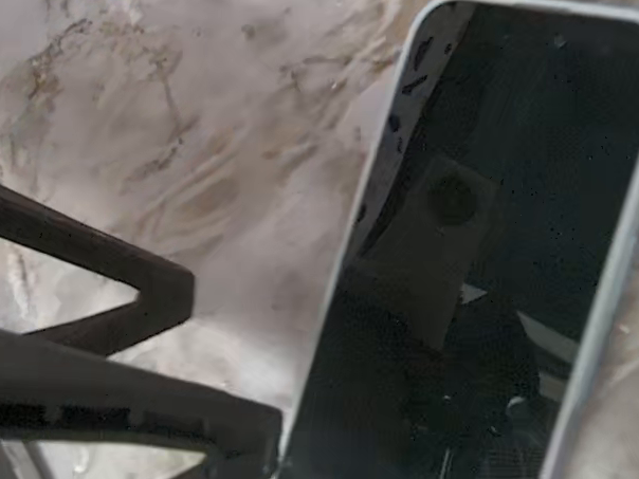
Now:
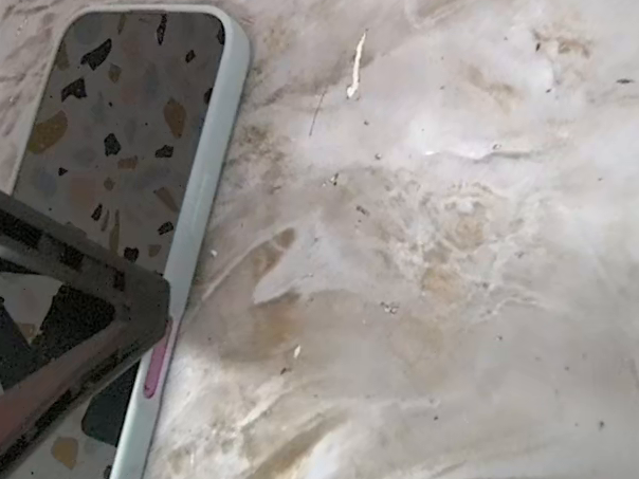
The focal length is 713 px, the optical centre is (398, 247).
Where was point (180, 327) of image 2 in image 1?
[578, 413]
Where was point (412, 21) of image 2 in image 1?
out of view
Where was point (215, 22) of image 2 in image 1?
out of view
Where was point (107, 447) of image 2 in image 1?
out of view
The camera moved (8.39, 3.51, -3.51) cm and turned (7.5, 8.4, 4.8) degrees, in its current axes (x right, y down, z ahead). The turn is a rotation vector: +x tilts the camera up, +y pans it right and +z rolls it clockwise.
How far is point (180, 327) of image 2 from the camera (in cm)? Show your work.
Same point in image 1: (578, 413)
Lens distortion: small, but non-square pixels can throw off triangulation
Depth ≈ 20.5 cm
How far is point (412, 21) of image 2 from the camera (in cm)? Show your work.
Same point in image 1: out of view, so can't triangulate
Depth ≈ 19.9 cm
